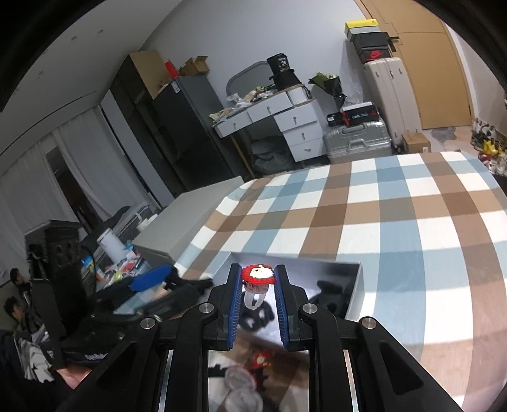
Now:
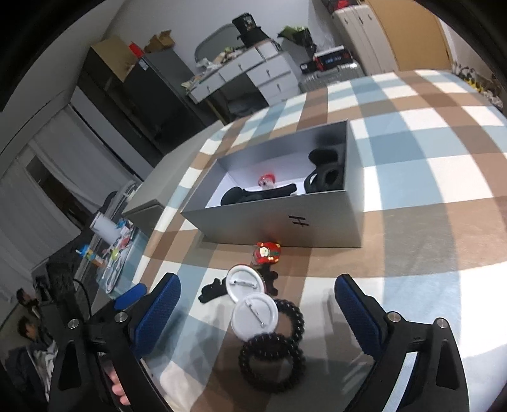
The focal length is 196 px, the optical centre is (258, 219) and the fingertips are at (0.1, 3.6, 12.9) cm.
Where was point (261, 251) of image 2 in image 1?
[258, 360]
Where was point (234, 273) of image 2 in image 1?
[234, 371]
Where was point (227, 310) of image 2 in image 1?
[222, 391]
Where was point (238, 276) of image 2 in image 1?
[236, 374]
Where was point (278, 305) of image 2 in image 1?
[264, 401]
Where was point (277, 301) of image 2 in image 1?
[264, 398]
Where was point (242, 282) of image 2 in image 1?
[238, 379]
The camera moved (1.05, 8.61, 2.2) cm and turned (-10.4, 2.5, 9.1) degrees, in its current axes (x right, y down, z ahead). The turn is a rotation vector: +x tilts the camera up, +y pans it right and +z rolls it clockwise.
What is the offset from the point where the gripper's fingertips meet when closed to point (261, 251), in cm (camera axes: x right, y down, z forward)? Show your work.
Match in image 1: (258, 360)
Lens distortion: too large to triangulate
Estimated depth ≈ 17.0 cm
Right of the camera = (x - centre x) · depth / focal length = (261 - 258) · 17.0 / 196 = 0.3 cm
Down from the camera = (y - centre y) · depth / focal length = (251 - 219) · 17.0 / 196 = 2.8 cm
From the fingertips = (right, down, depth) - fingertips = (0.3, 2.8, 17.0) - (0.1, 3.6, 12.9) = (0.2, -0.8, 4.1) cm
Between the fingers? no
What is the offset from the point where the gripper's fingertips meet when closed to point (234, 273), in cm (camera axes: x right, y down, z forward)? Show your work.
Match in image 1: (234, 371)
Lens distortion: too large to triangulate
Estimated depth ≈ 16.9 cm
Right of the camera = (x - centre x) · depth / focal length = (234 - 258) · 16.9 / 196 = -2.1 cm
Down from the camera = (y - centre y) · depth / focal length = (273 - 219) · 16.9 / 196 = 4.7 cm
From the fingertips = (right, down, depth) - fingertips = (-2.1, 4.7, 16.9) - (0.1, 3.6, 12.9) = (-2.2, 1.1, 4.0) cm
Between the fingers? no
